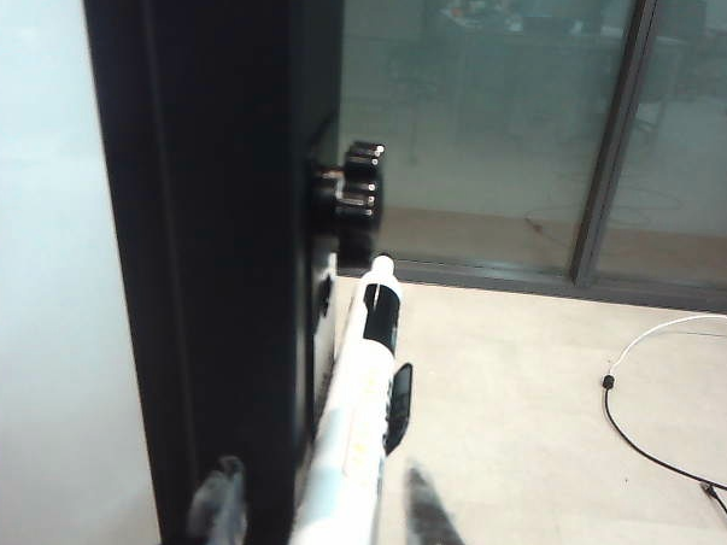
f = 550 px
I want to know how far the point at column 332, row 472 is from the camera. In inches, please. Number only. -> 3.9
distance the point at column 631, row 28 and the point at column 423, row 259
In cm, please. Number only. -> 86.6
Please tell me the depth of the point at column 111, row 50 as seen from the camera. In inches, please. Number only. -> 3.1
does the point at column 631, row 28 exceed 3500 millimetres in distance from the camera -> no
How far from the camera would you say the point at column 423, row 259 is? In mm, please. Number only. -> 1782
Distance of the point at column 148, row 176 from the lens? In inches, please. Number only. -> 3.3
